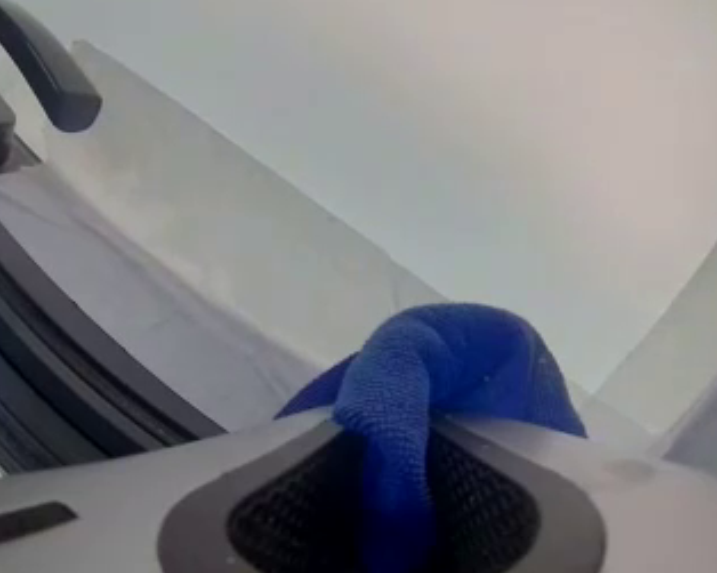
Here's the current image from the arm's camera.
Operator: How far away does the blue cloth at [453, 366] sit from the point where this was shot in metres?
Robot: 0.099 m.
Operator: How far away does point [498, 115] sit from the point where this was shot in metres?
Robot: 0.091 m.
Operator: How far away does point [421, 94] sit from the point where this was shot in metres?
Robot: 0.093 m.
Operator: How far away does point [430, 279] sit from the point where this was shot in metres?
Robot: 0.114 m.
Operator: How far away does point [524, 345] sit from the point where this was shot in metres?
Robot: 0.107 m.
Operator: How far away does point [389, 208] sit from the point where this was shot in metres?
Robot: 0.108 m.
